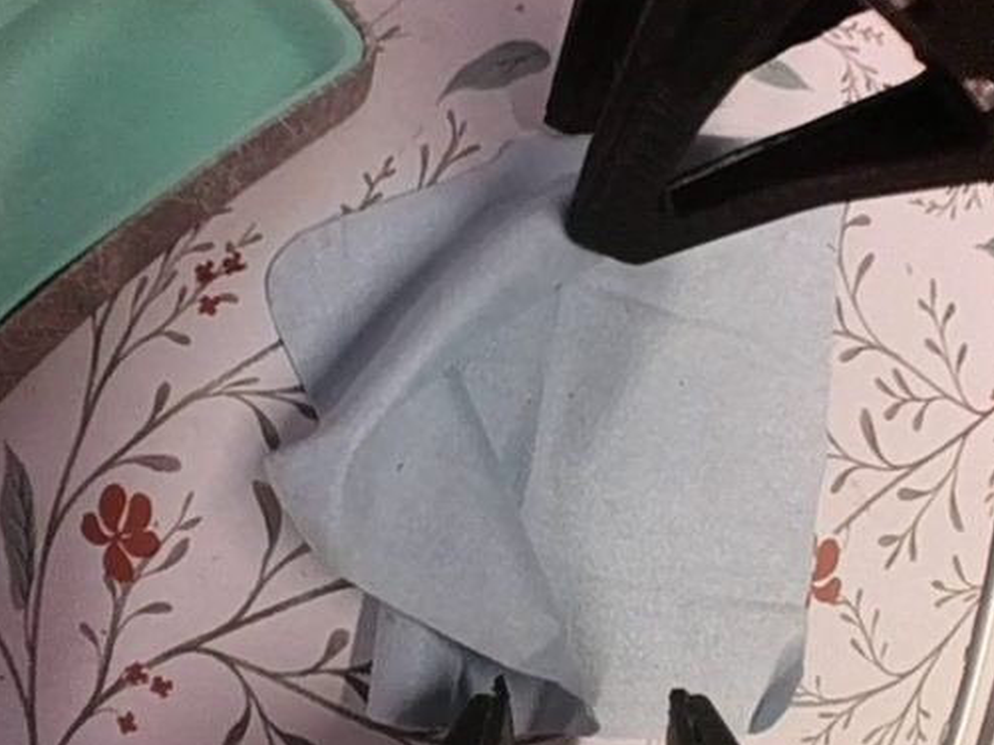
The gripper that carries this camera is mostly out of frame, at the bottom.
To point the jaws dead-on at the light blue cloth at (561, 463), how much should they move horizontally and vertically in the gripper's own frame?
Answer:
Left 0.5 cm / up 2.2 cm
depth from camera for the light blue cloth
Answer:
12.1 cm
